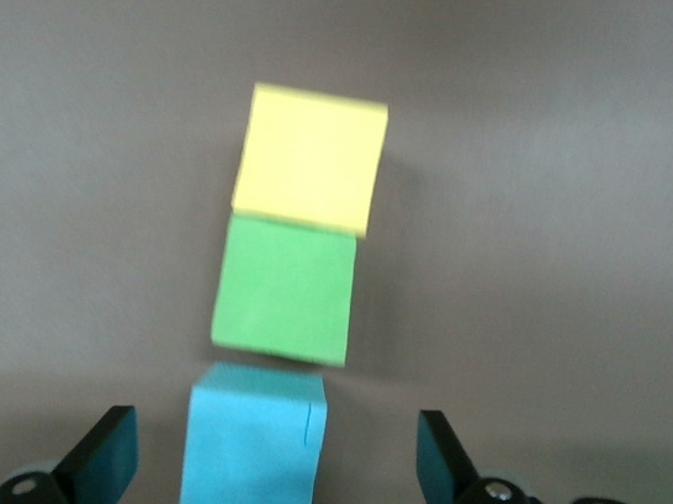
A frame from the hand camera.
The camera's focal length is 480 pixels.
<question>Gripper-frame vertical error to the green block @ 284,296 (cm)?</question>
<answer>Up by 3.9 cm</answer>
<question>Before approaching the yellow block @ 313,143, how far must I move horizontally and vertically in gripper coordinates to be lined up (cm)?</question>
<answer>Right by 1.3 cm and up by 10.7 cm</answer>
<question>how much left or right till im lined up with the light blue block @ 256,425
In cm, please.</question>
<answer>Left by 1.1 cm</answer>
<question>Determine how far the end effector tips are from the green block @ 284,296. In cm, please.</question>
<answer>6.3 cm</answer>
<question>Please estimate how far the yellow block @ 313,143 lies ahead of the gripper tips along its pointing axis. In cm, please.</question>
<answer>6.2 cm</answer>
